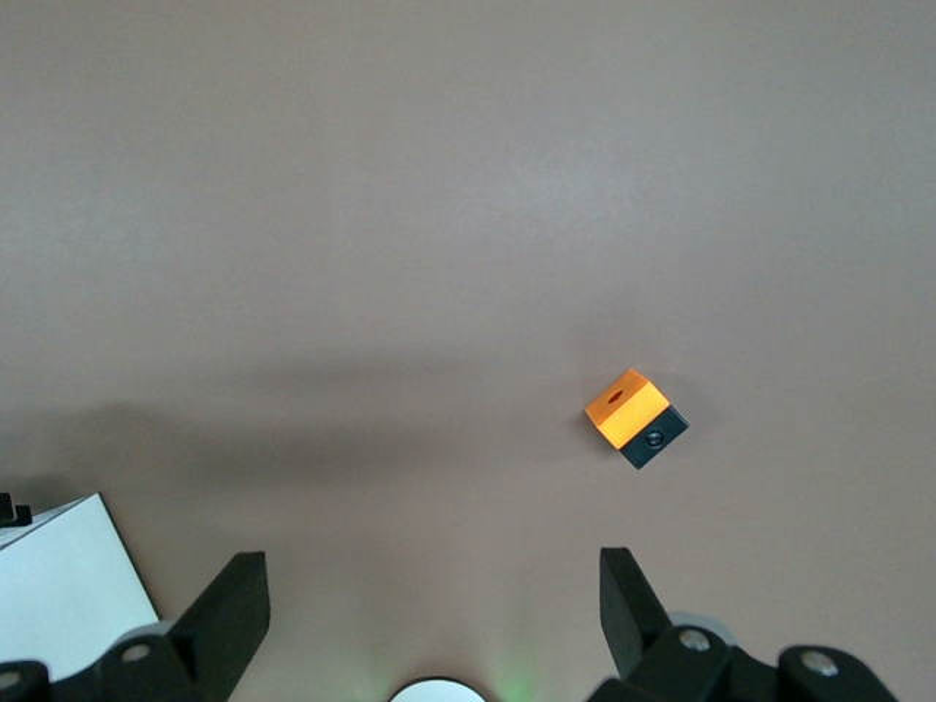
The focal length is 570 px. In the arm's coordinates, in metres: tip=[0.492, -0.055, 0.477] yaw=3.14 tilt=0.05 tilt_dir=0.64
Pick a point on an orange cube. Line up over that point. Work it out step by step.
Orange cube: pixel (632, 413)
Spot straight below the gripper: (474, 343)
Gap right in the image ≈ 0.160 m
Gap up in the image ≈ -0.064 m
Image right, in the arm's axes = (cos(yaw), sin(yaw)) = (cos(3.14), sin(3.14)) = (-1.000, 0.002)
Image up, in the arm's axes = (-sin(yaw), cos(yaw)) = (-0.002, -1.000)
Move = gap right · image right + gap up · image up = 0.160 · (-1.000, 0.002) + (-0.064) · (-0.002, -1.000) = (-0.160, 0.064) m
New position = tip + move = (0.492, -0.055) + (-0.160, 0.064) = (0.332, 0.009) m
Distance to move = √((-0.160)² + 0.064²) = 0.172 m
Lined up before moving (within 0.02 m)? 0.172 ≥ 0.02, so no
